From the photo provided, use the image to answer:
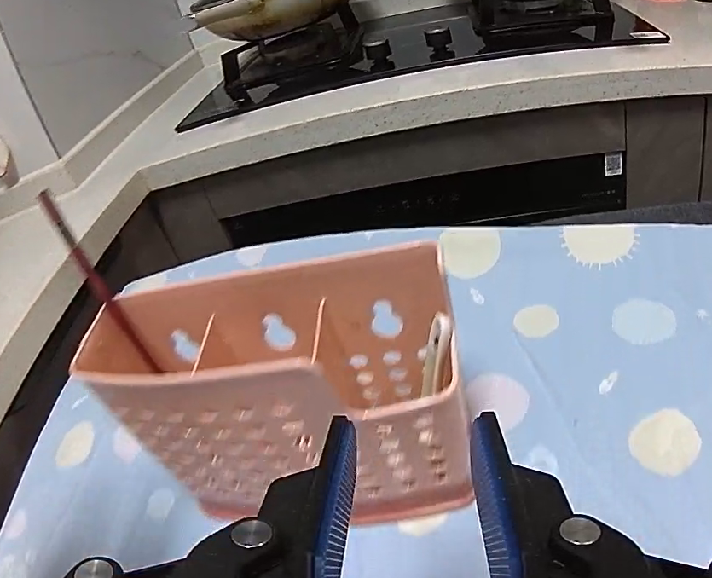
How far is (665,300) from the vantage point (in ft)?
1.137

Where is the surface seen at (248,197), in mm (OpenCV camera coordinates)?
(-156, -132, 746)

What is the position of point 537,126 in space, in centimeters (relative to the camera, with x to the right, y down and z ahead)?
(22.7, -20.9, 62.4)

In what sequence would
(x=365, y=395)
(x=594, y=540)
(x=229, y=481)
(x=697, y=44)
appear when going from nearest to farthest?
(x=594, y=540) → (x=229, y=481) → (x=365, y=395) → (x=697, y=44)

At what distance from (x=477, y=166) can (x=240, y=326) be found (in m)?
0.487

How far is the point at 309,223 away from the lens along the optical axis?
30.43 inches

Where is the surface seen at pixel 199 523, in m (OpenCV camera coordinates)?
(-0.108, 0.155, 0.319)

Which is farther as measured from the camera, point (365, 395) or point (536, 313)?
point (536, 313)

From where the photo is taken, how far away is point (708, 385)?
284mm

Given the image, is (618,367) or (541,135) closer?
(618,367)

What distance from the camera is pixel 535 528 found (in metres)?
0.076

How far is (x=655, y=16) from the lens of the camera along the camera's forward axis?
70.9 centimetres

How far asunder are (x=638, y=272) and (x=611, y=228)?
0.049 meters

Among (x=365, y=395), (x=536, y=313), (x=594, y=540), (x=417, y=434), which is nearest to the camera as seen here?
(x=594, y=540)

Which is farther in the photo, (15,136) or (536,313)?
(15,136)

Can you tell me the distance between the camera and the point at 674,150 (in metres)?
0.613

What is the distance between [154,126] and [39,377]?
1.791ft

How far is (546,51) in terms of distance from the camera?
0.643m

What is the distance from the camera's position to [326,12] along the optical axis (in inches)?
31.84

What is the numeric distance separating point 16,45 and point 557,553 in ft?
2.926

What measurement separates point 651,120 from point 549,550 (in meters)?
0.683

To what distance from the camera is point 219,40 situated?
1152 mm

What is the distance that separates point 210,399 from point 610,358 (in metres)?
0.257
